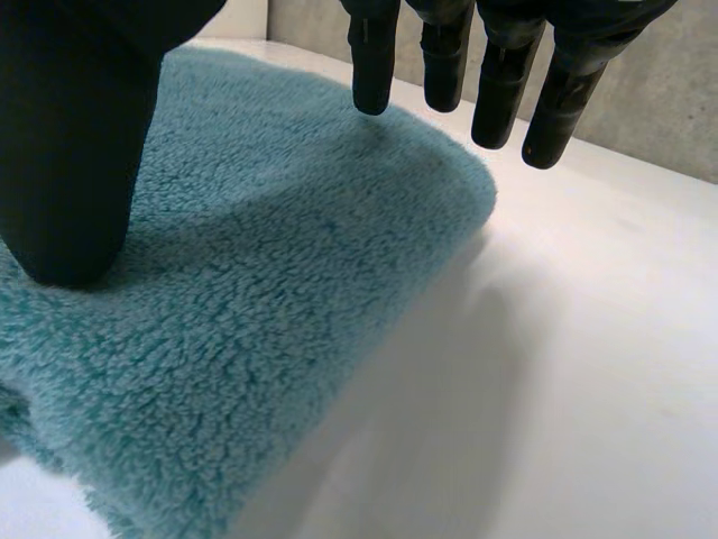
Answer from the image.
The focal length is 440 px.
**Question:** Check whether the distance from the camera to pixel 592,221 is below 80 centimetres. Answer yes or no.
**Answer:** Yes

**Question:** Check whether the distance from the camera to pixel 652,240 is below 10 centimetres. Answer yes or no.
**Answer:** No

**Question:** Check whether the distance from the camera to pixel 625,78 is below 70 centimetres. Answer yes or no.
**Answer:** Yes

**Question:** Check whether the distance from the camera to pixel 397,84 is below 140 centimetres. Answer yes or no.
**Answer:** Yes

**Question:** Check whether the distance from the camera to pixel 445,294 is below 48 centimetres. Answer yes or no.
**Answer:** Yes

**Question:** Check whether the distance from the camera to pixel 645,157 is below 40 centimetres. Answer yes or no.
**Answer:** No

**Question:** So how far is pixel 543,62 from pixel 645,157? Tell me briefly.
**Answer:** Measured in 3D, the distance from pixel 543,62 to pixel 645,157 is 16.7 centimetres.

